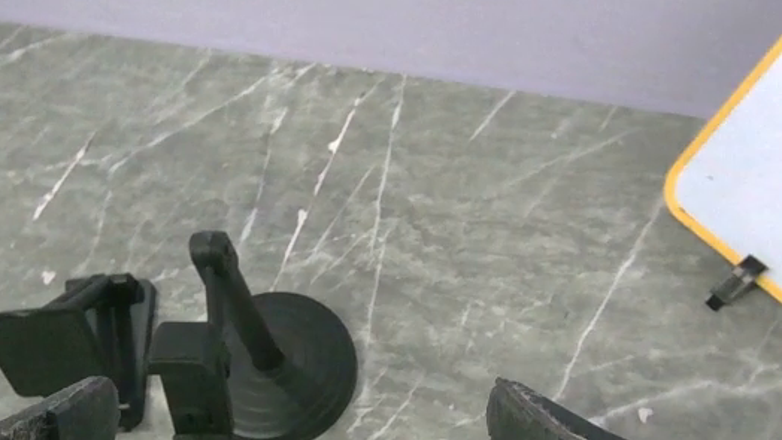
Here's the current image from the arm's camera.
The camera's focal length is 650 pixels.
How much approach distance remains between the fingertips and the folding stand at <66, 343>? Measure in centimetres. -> 15.3
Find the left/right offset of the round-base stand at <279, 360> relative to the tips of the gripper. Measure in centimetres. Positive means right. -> -2.4
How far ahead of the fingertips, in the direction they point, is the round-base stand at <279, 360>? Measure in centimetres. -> 16.9
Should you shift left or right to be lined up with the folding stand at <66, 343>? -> left
